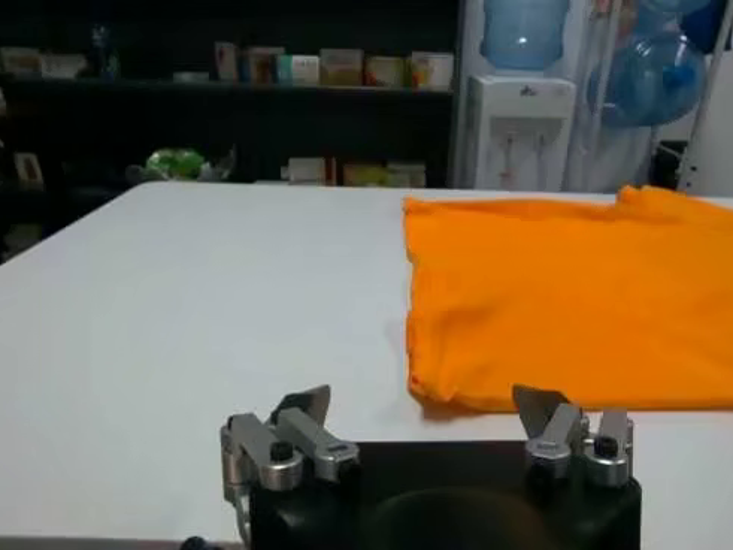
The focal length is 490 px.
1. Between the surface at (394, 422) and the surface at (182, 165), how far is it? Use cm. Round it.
167
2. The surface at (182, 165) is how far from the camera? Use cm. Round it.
178
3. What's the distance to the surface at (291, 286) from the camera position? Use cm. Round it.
49
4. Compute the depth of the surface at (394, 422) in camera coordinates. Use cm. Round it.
32
